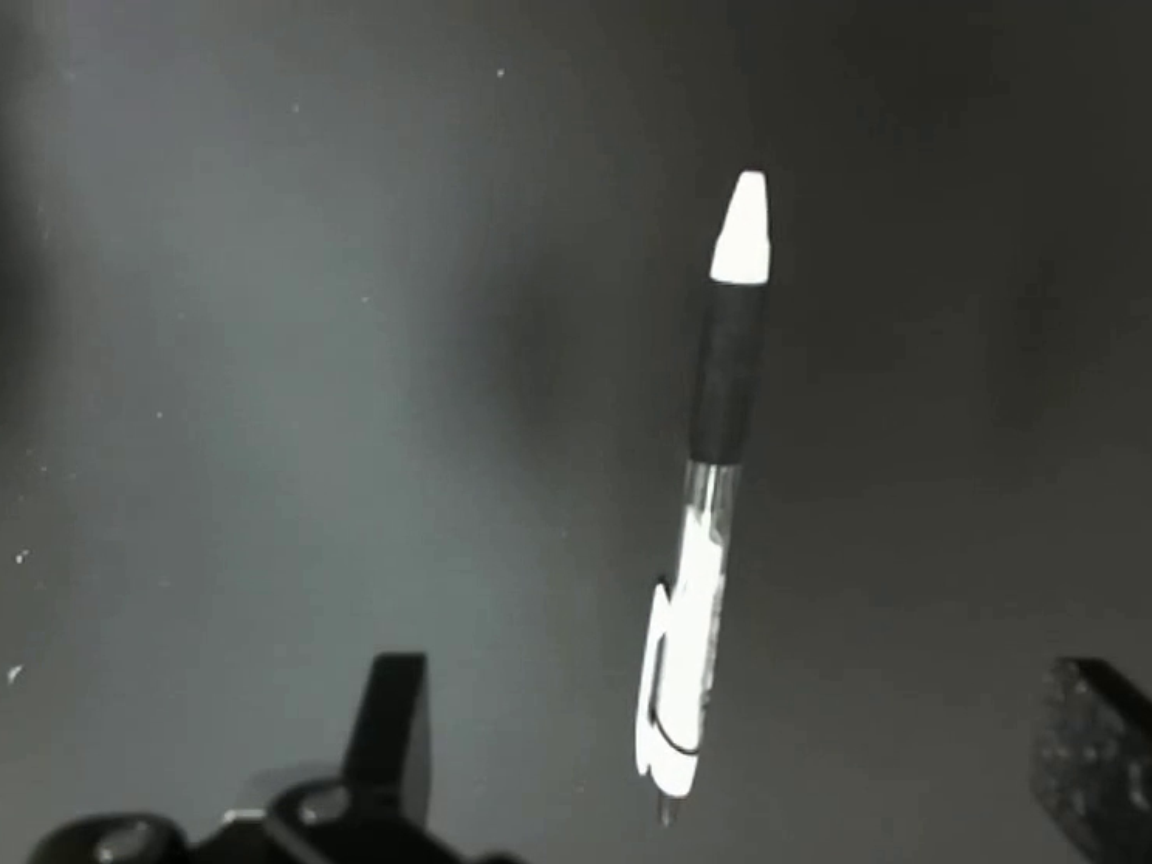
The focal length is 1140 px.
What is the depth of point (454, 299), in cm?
22.6
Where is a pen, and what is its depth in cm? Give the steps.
Location: (683, 629)
Edge pixels: (659, 796), (750, 170)
Apparent size = sqrt((750 - 659)^2 + (796 - 170)^2) = 633 px
Real size: about 13.8 cm
Depth = focal length * real size / apparent size = 1140 * 13.8 / 633 = 24.9 cm
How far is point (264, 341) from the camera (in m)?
0.23
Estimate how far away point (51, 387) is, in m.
0.23
